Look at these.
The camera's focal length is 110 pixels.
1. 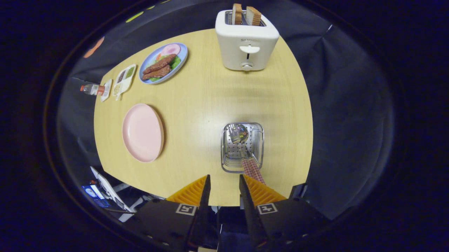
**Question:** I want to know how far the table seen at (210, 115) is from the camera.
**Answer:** 12.0 inches

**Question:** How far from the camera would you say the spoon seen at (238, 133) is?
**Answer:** 10.9 inches

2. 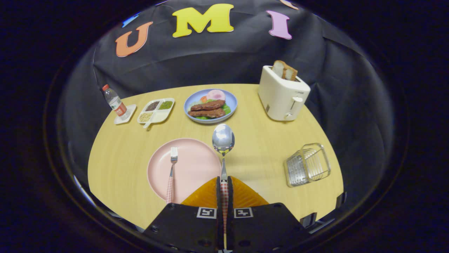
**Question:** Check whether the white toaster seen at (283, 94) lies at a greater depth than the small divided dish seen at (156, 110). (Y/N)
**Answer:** N

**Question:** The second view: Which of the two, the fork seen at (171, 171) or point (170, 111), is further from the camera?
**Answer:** Point (170, 111)

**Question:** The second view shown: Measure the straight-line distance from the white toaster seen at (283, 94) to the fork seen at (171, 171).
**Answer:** 15.9 inches

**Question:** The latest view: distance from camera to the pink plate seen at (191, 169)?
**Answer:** 10.6 inches

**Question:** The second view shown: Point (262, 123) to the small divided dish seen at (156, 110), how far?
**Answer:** 17.0 inches

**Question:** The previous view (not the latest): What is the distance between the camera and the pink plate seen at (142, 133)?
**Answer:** 12.1 inches

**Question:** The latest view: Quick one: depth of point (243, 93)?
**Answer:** 20.7 inches

